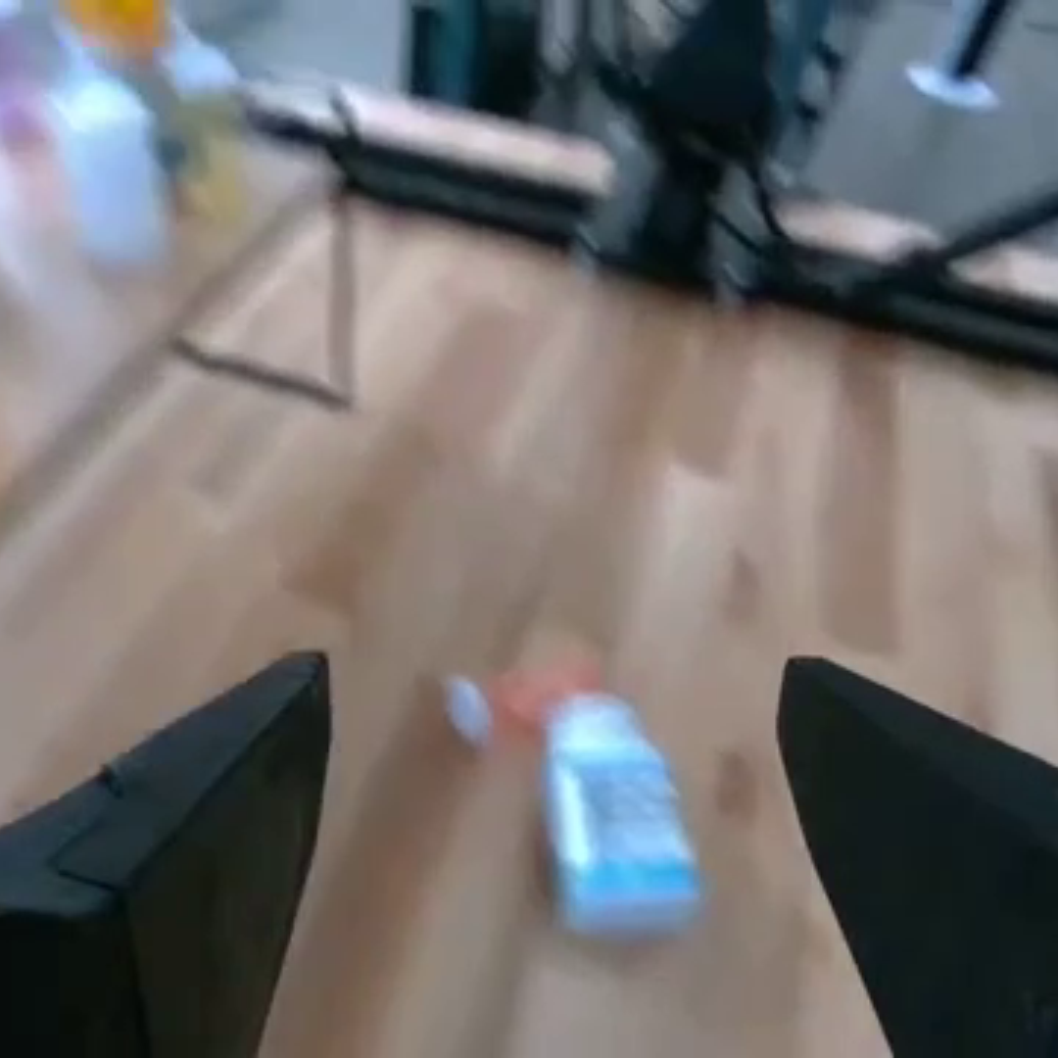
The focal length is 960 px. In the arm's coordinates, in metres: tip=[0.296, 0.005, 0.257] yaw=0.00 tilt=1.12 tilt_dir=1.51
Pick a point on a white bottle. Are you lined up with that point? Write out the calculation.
White bottle: pixel (615, 824)
Spot straight below the gripper: below the picture
Offset right in the picture ≈ 0.064 m
Offset up in the picture ≈ 0.108 m
Picture right, in the arm's axes = (cos(yaw), sin(yaw)) = (cos(0.00), sin(0.00)) = (1.000, 0.000)
Picture up, in the arm's axes = (-sin(yaw), cos(yaw)) = (0.000, 1.000)
Move = offset right × picture right + offset up × picture up = 0.064 × (1.000, 0.000) + 0.108 × (0.000, 1.000) = (0.064, 0.108) m
New position = tip + move = (0.296, 0.005) + (0.064, 0.108) = (0.360, 0.113) m
Distance to move = √(0.064² + 0.108²) = 0.126 m
Lined up (within 0.02 m)? 0.126 ≥ 0.02, so no
